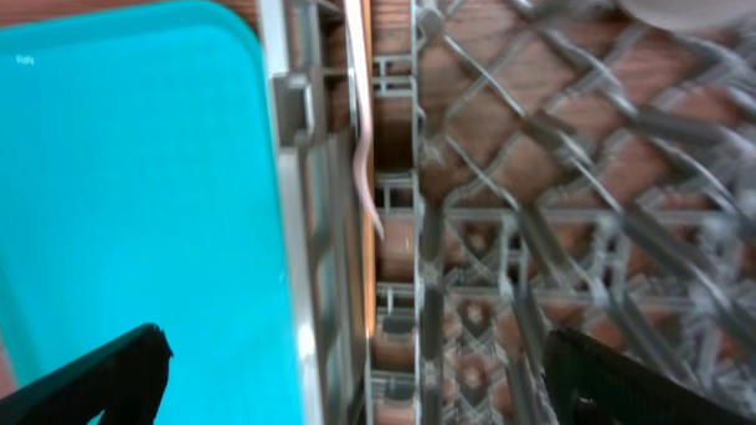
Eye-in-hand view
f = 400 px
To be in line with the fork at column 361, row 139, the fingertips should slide 0.1 in to the right.
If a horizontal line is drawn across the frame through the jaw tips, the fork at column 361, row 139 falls above it.
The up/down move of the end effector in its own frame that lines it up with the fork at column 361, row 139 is 0.3 in up.
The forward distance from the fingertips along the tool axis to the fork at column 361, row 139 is 5.8 in.
